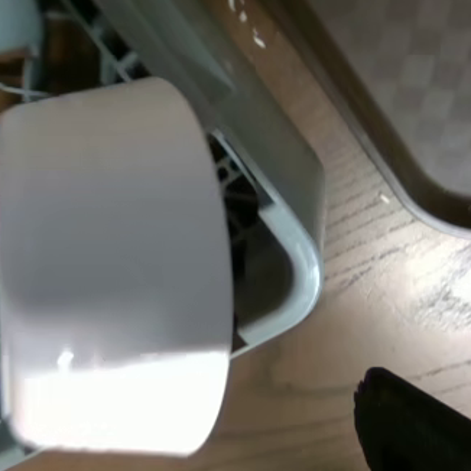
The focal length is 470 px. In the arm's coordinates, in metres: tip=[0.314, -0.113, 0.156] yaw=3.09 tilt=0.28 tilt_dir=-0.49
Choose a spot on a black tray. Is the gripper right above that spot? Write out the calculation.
Black tray: at (463, 54)
Where the gripper would land: (174, 358)
Error right in the picture: about 0.089 m
Error up in the picture: about 0.067 m
Picture right, in the arm's axes = (cos(yaw), sin(yaw)) = (cos(3.09), sin(3.09)) = (-0.999, 0.052)
Picture up, in the arm's axes = (-sin(yaw), cos(yaw)) = (-0.052, -0.999)
Move = error right * picture right + error up * picture up = 0.089 * (-0.999, 0.052) + 0.067 * (-0.052, -0.999) = (-0.092, -0.062) m
Target = tip + move = (0.314, -0.113) + (-0.092, -0.062) = (0.222, -0.175) m
Length of the move = sqrt((-0.092)^2 + (-0.062)^2) = 0.111 m
Lined up (within 0.02 m)? 0.111 >= 0.02, so no
